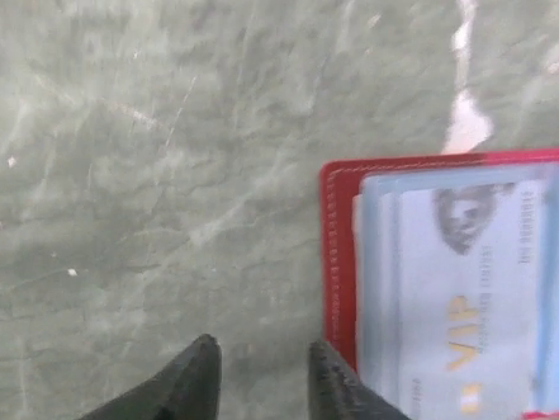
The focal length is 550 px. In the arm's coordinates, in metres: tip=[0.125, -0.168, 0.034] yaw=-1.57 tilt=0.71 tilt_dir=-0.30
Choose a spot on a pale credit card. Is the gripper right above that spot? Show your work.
Pale credit card: pixel (470, 229)
Spot straight below the gripper: (240, 314)
Gap right in the image: about 0.073 m
Gap up in the image: about 0.029 m
Image right, in the arm's axes = (cos(yaw), sin(yaw)) = (cos(-1.57), sin(-1.57)) = (0.001, -1.000)
Image up, in the arm's axes = (-sin(yaw), cos(yaw)) = (1.000, 0.001)
Move = gap right * image right + gap up * image up = 0.073 * (0.001, -1.000) + 0.029 * (1.000, 0.001) = (0.029, -0.073) m
Goal = tip + move = (0.125, -0.168) + (0.029, -0.073) = (0.154, -0.241) m
Distance to move = sqrt(0.029^2 + (-0.073)^2) = 0.079 m
Lined up (within 0.02 m)? 0.079 >= 0.02, so no
